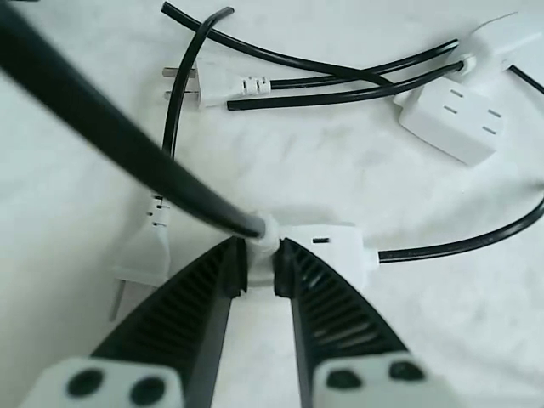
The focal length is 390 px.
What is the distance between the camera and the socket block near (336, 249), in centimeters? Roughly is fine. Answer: The depth is 16 centimeters.
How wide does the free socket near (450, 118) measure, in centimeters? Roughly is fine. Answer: 3 centimeters or so.
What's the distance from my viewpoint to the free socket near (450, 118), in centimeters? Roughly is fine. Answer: The free socket near (450, 118) sits about 19 centimeters away.
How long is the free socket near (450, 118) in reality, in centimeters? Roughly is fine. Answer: Probably 5 centimeters.
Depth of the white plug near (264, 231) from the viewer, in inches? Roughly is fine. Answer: Estimated at 5 inches.
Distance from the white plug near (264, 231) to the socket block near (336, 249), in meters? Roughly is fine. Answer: Somewhere around 0.05 meters.
